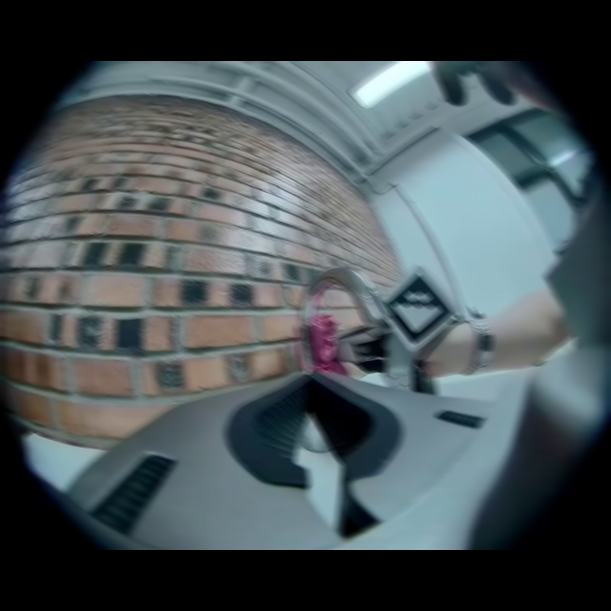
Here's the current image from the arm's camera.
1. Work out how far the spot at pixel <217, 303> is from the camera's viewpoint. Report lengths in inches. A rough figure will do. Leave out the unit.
8
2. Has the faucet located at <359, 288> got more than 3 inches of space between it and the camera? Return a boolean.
True
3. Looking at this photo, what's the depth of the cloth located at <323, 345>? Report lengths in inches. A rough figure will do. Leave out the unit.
8
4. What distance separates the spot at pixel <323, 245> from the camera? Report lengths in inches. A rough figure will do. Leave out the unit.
18
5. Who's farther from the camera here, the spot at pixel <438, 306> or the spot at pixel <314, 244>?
spot at pixel <314, 244>
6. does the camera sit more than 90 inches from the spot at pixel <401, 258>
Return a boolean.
False
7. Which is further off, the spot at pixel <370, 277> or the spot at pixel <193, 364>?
spot at pixel <370, 277>
